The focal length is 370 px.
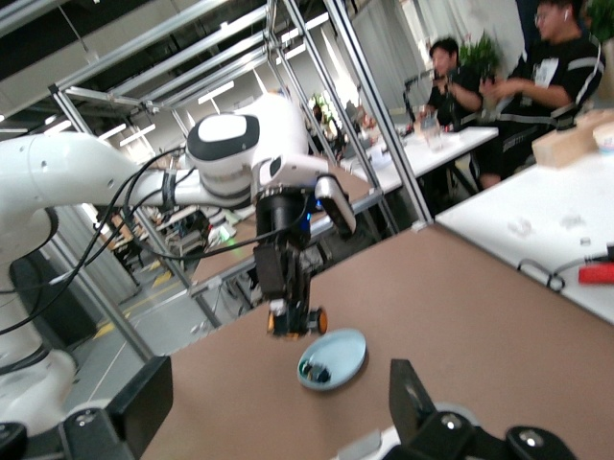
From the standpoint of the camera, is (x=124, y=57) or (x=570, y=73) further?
(x=570, y=73)

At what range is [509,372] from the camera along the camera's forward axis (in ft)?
2.19

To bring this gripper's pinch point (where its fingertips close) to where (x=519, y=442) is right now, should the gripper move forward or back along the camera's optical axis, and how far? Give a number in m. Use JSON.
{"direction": "back", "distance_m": 0.069}

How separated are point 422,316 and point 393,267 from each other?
0.967 feet

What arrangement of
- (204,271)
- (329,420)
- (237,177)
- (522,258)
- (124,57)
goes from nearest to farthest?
(237,177) → (329,420) → (522,258) → (124,57) → (204,271)

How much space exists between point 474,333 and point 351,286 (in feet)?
1.59

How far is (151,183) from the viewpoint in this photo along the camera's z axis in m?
0.60

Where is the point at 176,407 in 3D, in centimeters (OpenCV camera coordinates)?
(-38.7, 51.2, 106.8)

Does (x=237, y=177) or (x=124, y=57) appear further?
(x=124, y=57)

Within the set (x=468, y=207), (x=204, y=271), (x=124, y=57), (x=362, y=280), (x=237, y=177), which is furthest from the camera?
(x=204, y=271)

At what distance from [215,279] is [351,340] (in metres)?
1.21

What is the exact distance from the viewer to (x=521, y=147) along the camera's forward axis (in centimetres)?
222.6

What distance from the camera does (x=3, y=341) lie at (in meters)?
0.65

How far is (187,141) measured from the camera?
544mm

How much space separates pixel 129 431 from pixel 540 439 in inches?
4.63

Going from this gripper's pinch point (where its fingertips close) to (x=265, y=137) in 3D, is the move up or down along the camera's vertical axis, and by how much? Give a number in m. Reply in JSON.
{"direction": "up", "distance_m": 0.196}

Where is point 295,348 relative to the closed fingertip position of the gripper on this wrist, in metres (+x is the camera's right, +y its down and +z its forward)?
(-0.030, 0.272, 0.888)

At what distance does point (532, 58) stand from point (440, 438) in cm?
304.9

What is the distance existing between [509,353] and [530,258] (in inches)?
12.67

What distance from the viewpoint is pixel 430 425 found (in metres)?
0.10

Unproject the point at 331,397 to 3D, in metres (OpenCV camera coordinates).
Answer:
(0.049, 0.368, 0.820)

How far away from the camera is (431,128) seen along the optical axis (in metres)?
2.31

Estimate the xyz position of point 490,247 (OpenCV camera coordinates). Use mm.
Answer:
(512, 46, 1044)

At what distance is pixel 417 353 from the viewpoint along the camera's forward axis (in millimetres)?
817

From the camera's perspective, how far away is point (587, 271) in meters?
0.77

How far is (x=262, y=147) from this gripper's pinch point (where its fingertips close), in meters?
0.41

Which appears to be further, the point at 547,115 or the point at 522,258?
the point at 547,115
